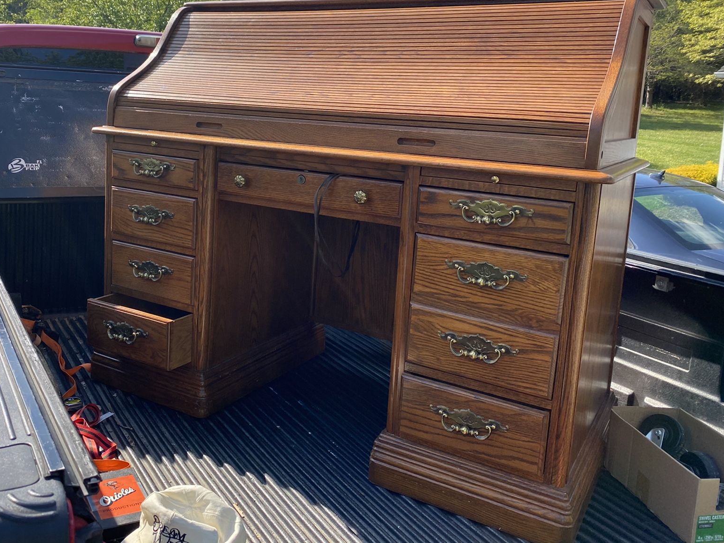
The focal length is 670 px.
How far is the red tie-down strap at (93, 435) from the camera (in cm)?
226.0
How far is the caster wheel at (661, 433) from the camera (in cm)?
255.9
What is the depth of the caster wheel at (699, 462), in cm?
242.0
